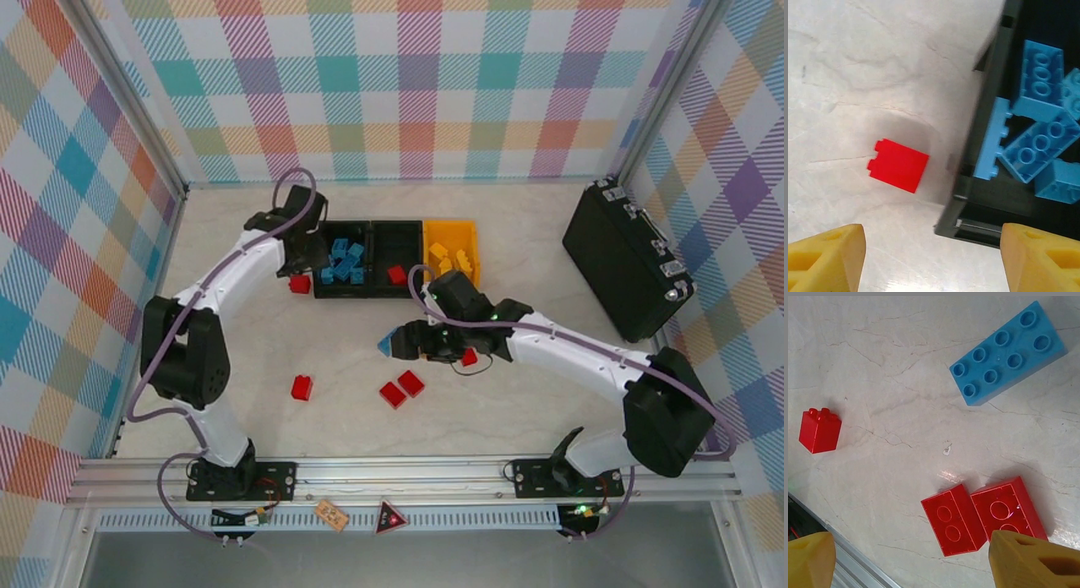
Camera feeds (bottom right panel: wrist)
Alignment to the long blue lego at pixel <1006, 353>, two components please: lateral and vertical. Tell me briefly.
The offset is 5.8 centimeters right and 5.8 centimeters up.
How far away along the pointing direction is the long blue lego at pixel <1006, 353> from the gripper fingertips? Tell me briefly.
Something like 9.4 centimeters.
